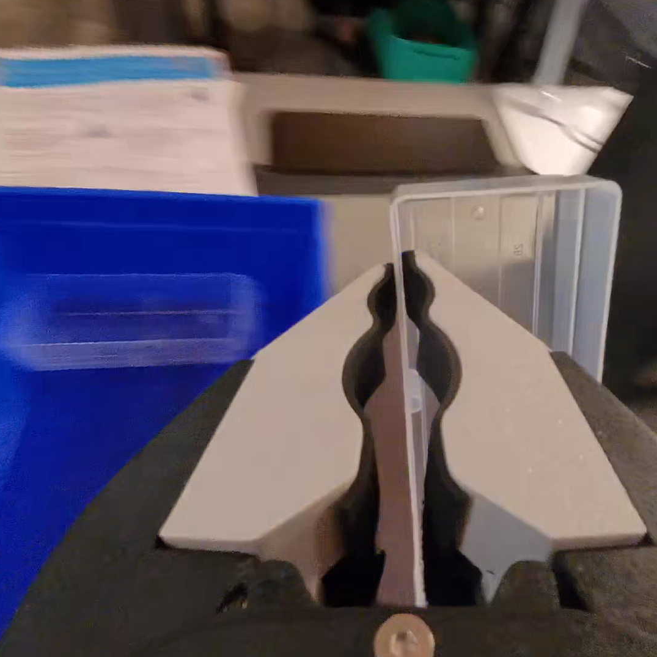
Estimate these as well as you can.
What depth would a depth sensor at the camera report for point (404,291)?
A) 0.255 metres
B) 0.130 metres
B
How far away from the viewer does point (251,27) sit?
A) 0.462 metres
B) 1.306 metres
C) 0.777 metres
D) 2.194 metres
D
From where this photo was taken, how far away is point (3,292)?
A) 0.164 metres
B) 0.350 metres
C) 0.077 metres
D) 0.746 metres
B
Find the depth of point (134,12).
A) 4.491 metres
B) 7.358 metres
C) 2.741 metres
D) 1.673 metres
D
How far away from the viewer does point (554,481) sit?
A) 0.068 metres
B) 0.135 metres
A
